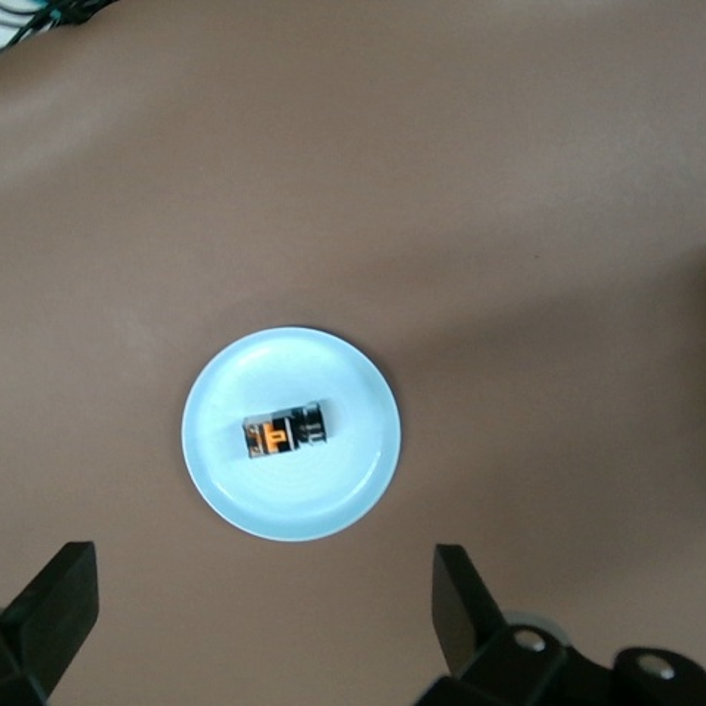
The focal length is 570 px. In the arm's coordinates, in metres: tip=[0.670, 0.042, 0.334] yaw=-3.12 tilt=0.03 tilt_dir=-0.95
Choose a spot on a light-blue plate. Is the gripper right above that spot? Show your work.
Light-blue plate: pixel (305, 493)
Going straight down, the gripper lands at: (296, 408)
Gap right in the picture ≈ 0.005 m
Gap up in the picture ≈ -0.078 m
Picture right, in the arm's axes = (cos(yaw), sin(yaw)) = (cos(-3.12), sin(-3.12)) = (-1.000, -0.022)
Picture up, in the arm's axes = (-sin(yaw), cos(yaw)) = (0.022, -1.000)
Move = gap right × picture right + gap up × picture up = 0.005 × (-1.000, -0.022) + (-0.078) × (0.022, -1.000) = (-0.007, 0.078) m
Target = tip + move = (0.670, 0.042) + (-0.007, 0.078) = (0.663, 0.120) m
Distance to move = √((-0.007)² + 0.078²) = 0.078 m
Lined up (within 0.02 m)? 0.078 ≥ 0.02, so no
